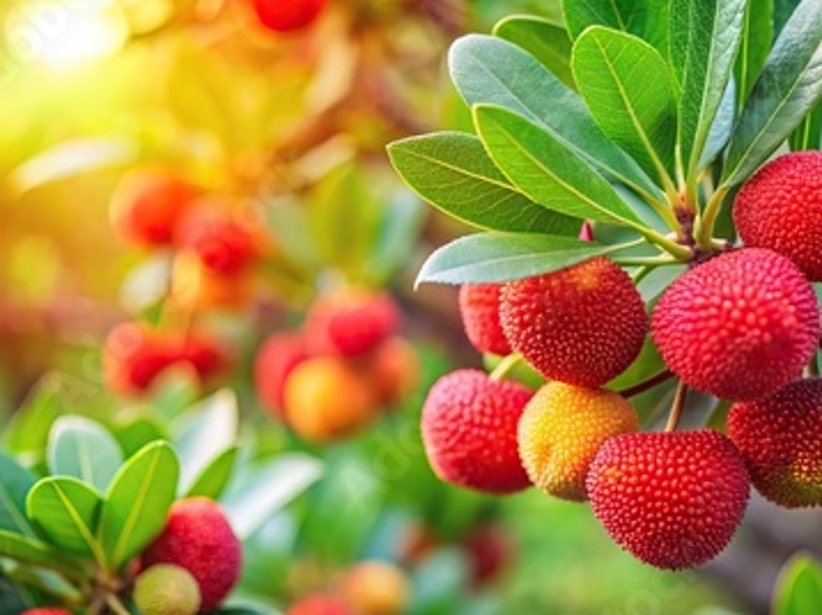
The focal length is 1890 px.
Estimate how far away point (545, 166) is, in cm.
24.4
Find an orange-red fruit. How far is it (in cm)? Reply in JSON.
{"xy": [738, 324], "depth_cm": 23.7}
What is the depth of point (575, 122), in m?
0.26
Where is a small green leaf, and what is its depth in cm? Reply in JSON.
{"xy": [506, 258], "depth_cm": 24.4}
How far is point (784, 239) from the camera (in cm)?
24.7
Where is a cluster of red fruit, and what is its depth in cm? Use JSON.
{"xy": [712, 354], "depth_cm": 23.8}
